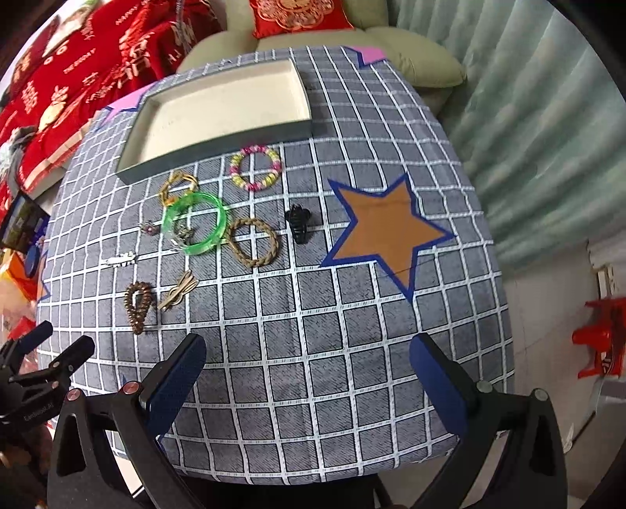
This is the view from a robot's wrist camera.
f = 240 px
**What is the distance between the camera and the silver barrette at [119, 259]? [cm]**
24.3 cm.

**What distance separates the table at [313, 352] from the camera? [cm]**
21.6 cm.

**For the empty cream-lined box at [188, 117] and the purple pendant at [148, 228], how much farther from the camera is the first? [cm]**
5.3 cm.

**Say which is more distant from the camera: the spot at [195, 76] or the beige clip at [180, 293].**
The spot at [195, 76].

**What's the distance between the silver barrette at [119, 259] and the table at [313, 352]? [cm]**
26.5 cm.

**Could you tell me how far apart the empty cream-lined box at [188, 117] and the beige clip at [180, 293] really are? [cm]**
29.2 cm.

